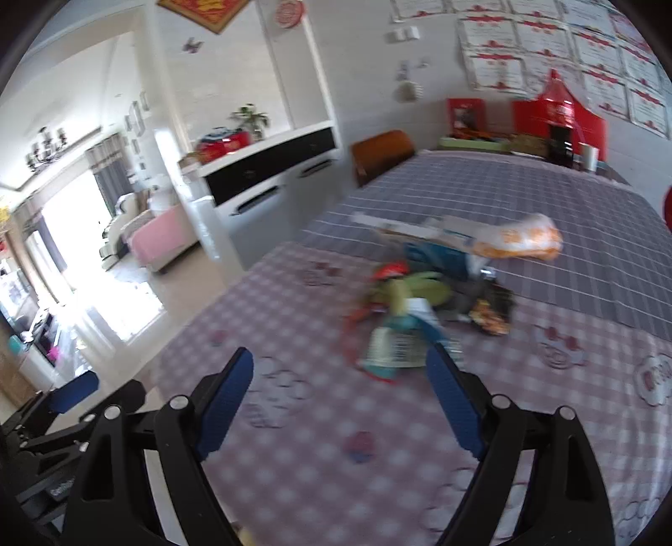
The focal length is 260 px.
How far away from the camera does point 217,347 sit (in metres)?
0.276

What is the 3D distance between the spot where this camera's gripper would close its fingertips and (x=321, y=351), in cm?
12.1

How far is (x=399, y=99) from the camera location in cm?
107.3

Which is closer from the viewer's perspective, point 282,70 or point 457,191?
point 457,191

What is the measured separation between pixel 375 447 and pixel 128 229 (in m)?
4.265

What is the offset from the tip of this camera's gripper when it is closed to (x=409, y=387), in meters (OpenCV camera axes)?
(0.057, 0.050, 0.064)

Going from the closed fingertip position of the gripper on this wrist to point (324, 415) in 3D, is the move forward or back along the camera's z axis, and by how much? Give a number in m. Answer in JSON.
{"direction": "forward", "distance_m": 0.061}

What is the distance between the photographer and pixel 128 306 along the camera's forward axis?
6.675 feet

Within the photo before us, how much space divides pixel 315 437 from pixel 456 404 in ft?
0.457

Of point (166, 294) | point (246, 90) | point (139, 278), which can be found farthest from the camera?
point (139, 278)

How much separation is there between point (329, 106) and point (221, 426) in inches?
65.07

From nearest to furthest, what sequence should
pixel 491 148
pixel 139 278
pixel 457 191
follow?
pixel 457 191
pixel 491 148
pixel 139 278

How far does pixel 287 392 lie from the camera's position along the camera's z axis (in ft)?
0.703

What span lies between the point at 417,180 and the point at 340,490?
2.004 feet

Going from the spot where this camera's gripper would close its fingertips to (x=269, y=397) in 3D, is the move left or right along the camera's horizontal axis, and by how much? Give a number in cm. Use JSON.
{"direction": "left", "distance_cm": 6.3}

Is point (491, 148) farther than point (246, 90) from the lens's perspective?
No

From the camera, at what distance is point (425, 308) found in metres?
0.216

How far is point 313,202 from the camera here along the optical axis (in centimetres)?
141.6

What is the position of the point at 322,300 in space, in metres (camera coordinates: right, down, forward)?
(-0.019, 0.022, 0.305)

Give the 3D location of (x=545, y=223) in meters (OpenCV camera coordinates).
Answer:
(0.260, -0.072, 0.241)

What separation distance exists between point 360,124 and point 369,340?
4.715 ft

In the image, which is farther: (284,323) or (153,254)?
(153,254)

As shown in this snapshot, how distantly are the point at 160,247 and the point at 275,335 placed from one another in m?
2.672

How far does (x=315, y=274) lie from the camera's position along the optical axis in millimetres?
350

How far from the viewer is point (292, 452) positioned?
0.548 ft

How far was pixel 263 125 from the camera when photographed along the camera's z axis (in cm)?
121.4

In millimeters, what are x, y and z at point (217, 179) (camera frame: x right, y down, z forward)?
(-504, -422, 939)
